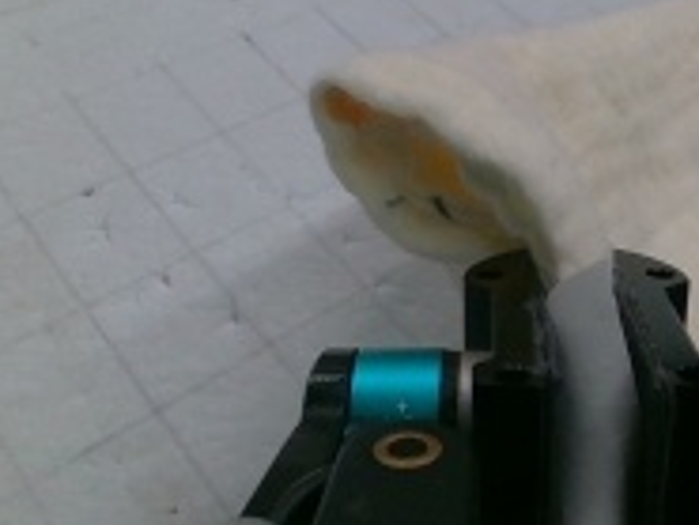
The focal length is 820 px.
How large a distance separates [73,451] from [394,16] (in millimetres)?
121

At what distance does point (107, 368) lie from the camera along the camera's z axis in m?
0.137

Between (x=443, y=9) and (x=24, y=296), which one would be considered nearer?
(x=24, y=296)

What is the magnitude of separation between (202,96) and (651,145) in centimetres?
9.2

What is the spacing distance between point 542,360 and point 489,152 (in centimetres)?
3.4

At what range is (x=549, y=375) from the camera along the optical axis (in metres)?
0.077

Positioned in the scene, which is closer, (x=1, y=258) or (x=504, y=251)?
(x=504, y=251)

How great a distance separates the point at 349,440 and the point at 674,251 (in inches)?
3.54

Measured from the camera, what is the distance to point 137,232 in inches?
6.07

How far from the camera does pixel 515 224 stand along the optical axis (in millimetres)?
105

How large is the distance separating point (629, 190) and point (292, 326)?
0.066 meters

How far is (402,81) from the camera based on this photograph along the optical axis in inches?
4.40

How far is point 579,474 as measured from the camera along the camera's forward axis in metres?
0.079

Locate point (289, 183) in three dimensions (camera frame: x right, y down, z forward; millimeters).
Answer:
(-11, -15, 162)

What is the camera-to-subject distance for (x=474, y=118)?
0.105 m

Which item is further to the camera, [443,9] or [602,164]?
[443,9]

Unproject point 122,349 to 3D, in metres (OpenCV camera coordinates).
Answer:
(-0.035, 0.014, 0.139)

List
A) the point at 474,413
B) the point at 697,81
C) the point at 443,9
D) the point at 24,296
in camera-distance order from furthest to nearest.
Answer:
the point at 443,9, the point at 697,81, the point at 24,296, the point at 474,413

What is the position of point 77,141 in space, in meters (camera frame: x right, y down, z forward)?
(-0.051, -0.023, 0.168)

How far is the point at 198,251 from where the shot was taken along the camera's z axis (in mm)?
152

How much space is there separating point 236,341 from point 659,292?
7.4 cm

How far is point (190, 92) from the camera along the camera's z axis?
0.584 feet

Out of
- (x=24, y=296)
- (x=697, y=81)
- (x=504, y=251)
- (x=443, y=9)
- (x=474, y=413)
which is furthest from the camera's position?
(x=443, y=9)
